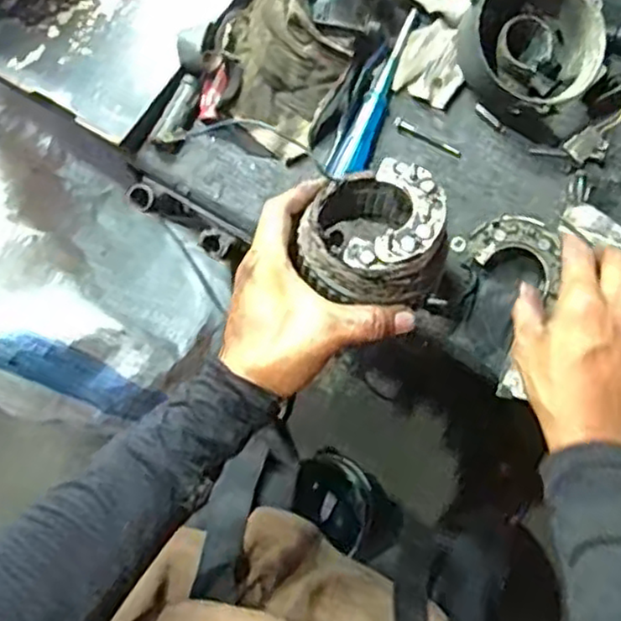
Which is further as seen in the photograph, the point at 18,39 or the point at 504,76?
the point at 18,39

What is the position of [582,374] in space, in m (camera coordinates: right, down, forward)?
(0.169, 0.039, 0.412)

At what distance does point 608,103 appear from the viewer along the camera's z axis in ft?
1.75

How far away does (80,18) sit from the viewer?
0.64 m

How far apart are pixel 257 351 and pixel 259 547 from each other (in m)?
0.20

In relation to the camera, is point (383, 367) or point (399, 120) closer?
point (399, 120)

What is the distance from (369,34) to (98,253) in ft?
1.95

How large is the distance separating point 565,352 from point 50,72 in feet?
1.72

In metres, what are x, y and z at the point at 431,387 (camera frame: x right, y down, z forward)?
(0.256, 0.148, 1.424)

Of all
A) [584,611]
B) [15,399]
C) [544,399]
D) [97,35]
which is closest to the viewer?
[584,611]

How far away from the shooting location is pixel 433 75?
22.70 inches

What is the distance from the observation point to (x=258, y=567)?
1.843 feet

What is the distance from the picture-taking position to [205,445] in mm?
461

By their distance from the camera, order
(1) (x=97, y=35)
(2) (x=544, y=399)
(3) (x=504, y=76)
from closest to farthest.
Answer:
(2) (x=544, y=399)
(3) (x=504, y=76)
(1) (x=97, y=35)

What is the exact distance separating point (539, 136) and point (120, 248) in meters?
0.68

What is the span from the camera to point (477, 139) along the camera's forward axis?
1.867 feet

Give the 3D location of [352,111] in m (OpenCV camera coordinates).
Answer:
(0.037, -0.180, 0.586)

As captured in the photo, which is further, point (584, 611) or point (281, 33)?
point (281, 33)

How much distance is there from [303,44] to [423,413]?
99.4 centimetres

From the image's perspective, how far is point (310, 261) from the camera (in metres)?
0.48

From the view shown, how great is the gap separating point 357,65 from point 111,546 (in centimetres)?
39.9

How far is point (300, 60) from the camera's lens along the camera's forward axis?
1.919ft

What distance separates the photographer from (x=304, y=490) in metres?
1.40
